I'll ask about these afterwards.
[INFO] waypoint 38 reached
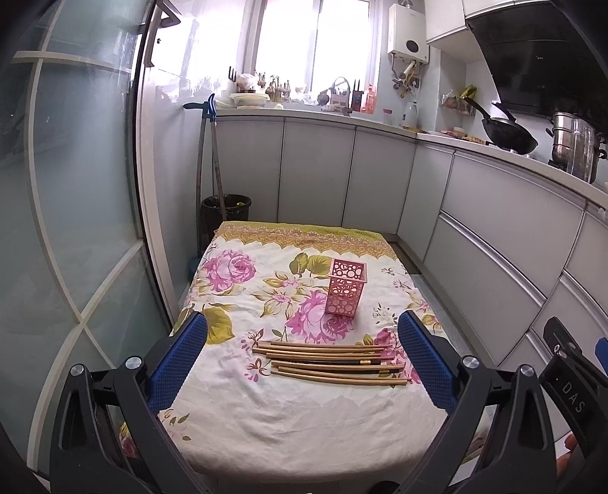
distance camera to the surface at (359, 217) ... 1.5 meters
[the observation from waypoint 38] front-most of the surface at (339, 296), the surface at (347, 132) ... The surface at (339, 296)
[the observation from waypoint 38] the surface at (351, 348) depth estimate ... 0.4 meters
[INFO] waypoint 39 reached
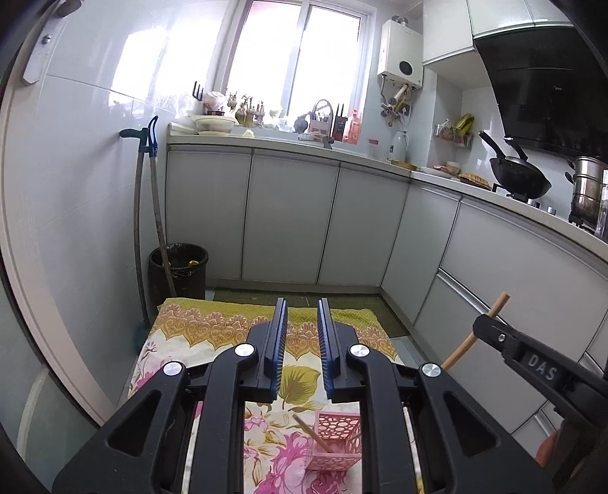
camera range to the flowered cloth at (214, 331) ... 0.5 meters
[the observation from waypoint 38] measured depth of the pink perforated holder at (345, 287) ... 0.5 meters
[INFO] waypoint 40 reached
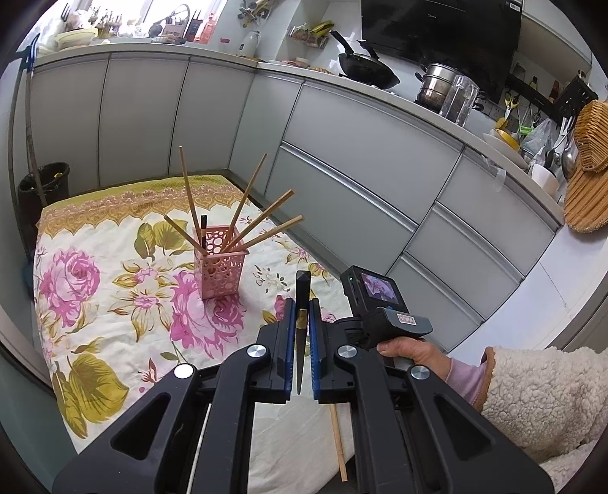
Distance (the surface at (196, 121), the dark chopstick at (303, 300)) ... 1.3 meters
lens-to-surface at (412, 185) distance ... 0.7 meters
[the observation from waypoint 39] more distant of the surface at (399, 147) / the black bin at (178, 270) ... The surface at (399, 147)
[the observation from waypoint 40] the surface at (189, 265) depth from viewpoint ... 0.4 meters
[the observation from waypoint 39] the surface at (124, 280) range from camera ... 0.6 meters
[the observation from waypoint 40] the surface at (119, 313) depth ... 0.3 meters
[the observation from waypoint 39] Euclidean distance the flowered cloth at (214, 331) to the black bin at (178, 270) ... 0.4 meters
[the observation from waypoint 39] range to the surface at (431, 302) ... 0.9 meters
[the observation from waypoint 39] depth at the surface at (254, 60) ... 1.3 meters
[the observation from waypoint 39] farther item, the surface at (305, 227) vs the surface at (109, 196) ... The surface at (305, 227)
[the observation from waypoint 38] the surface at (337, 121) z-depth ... 1.3 meters
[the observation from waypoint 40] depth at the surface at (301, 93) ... 0.9 meters
